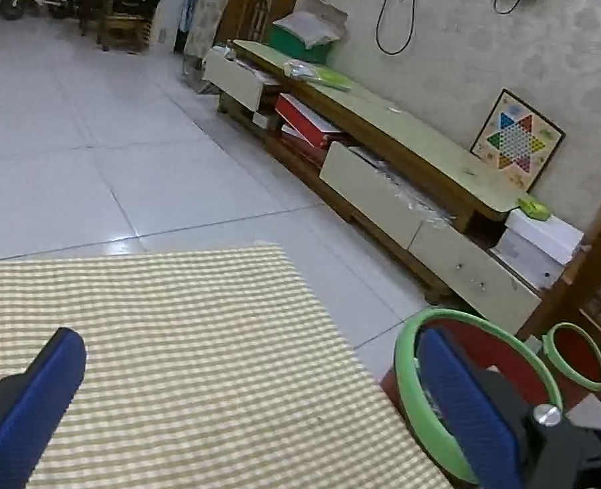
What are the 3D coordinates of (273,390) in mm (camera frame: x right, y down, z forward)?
(-23, 139, 374)

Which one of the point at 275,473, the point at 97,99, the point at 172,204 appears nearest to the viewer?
the point at 275,473

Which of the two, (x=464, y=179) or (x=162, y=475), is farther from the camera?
(x=464, y=179)

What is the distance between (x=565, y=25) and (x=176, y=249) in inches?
61.88

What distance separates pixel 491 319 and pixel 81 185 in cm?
142.5

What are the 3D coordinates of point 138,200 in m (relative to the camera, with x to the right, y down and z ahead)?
(-0.540, -0.144, 1.296)

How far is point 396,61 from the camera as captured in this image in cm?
170.6

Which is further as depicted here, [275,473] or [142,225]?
[142,225]

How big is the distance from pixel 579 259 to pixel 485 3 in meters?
1.031

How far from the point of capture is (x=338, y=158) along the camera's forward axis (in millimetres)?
1544

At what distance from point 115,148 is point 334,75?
3.284ft

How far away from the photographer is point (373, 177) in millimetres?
1448

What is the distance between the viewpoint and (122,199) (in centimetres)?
126.9

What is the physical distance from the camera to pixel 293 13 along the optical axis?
1.959m

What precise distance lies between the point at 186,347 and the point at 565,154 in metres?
1.470

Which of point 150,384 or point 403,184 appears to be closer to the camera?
point 150,384

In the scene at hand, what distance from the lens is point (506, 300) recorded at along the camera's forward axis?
116.4 cm

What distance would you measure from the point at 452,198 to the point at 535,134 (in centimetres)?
47.1

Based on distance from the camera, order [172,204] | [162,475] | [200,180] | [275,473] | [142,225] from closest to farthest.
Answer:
[162,475] < [275,473] < [142,225] < [172,204] < [200,180]

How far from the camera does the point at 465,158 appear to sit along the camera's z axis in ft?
4.721

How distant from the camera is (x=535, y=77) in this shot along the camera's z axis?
4.189ft

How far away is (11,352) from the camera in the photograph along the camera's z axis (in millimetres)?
293

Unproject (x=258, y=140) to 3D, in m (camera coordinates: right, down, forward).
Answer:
(-0.203, -0.510, 1.979)
